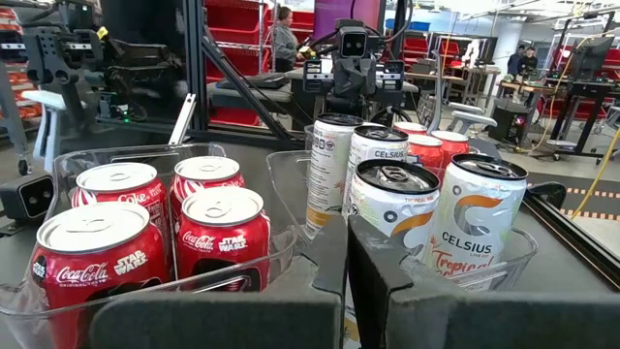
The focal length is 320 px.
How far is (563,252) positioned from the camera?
48.1 cm

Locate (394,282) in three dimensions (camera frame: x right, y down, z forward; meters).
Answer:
(0.016, 0.021, 0.062)

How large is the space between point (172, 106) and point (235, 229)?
0.72m

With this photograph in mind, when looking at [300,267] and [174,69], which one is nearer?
[300,267]

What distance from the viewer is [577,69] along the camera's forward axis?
353.0 cm

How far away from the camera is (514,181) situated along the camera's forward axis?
23.6 centimetres

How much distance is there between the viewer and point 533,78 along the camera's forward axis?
3.96 m

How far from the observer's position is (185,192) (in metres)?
0.25

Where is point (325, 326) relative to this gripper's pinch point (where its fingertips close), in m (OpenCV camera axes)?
(-0.009, -0.002, -0.075)

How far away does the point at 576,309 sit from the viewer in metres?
0.03

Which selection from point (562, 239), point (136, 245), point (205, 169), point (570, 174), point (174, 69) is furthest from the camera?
point (570, 174)

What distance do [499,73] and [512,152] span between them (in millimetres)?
1061

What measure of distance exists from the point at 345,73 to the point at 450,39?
13.988 feet

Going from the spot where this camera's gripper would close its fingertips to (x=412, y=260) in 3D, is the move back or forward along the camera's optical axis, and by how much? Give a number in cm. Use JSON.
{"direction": "back", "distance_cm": 3.7}

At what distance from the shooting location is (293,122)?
45.26 inches

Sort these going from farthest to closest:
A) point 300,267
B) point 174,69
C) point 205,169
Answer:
point 174,69 → point 205,169 → point 300,267

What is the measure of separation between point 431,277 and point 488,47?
4902 millimetres

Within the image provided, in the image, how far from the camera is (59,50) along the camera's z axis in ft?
1.81

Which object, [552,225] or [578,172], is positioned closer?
[552,225]

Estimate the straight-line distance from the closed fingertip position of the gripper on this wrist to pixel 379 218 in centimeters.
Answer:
9.4

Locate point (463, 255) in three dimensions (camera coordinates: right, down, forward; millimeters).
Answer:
(125, 66, 259)

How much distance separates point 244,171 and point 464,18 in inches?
178.94

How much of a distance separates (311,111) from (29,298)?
1.05 metres

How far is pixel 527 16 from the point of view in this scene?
3.96 m

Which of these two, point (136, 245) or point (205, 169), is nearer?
point (136, 245)

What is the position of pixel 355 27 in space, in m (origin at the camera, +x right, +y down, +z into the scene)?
(0.075, -0.267, 0.562)

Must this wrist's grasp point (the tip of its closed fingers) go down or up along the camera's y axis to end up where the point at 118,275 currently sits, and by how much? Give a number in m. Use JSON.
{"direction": "down", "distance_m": 0.037}
